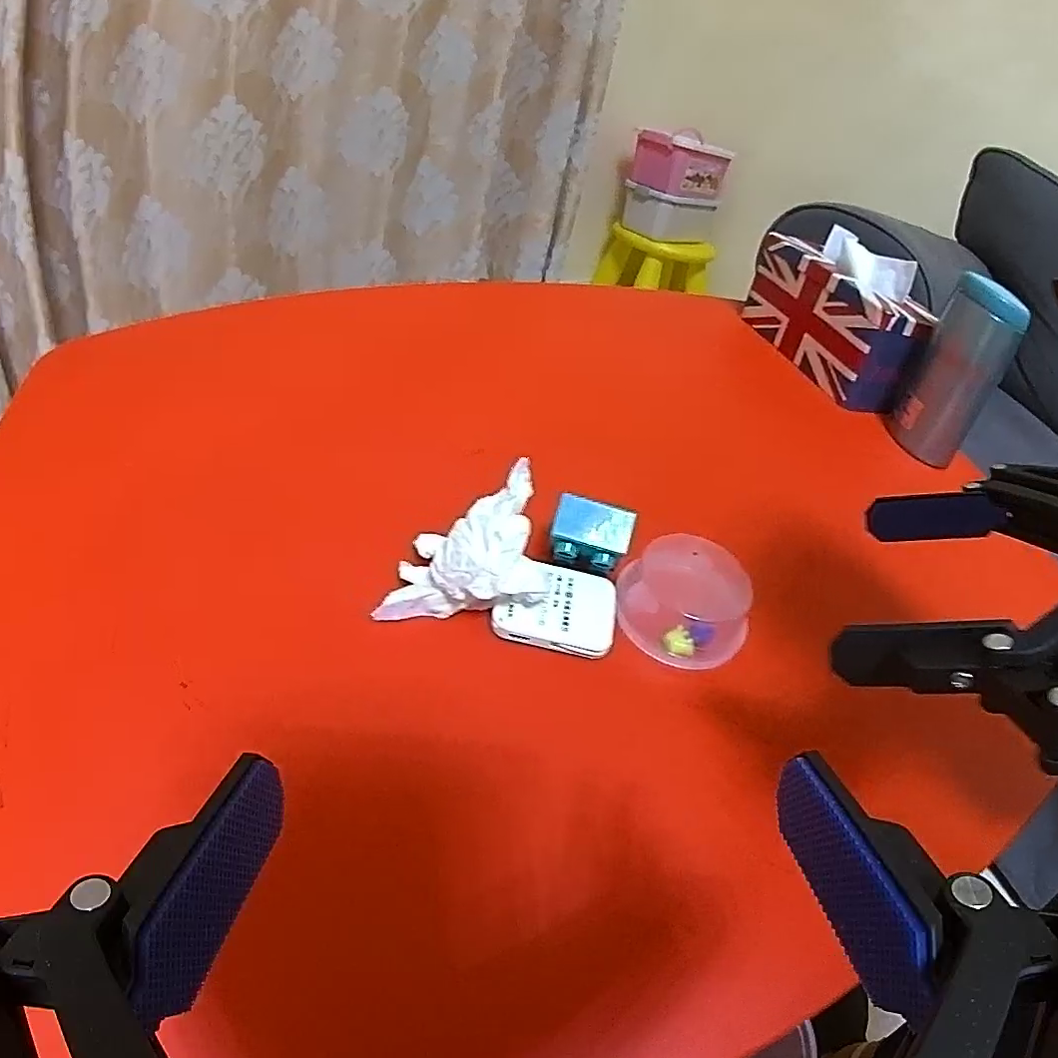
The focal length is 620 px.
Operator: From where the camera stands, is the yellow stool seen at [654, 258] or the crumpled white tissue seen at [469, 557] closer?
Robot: The crumpled white tissue, by the look of it.
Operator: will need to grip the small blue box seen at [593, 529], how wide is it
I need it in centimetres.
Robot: I'd say 3.2 cm.
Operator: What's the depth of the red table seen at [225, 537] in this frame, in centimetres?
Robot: Estimated at 24.8 cm.
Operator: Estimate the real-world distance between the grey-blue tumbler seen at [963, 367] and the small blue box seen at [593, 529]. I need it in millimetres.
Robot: Best guess: 351 mm.
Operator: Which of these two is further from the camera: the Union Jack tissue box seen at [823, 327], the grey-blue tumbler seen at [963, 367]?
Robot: The Union Jack tissue box, I'd say.
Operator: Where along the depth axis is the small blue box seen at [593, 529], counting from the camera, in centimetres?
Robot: It's roughly 24.4 cm from the lens.
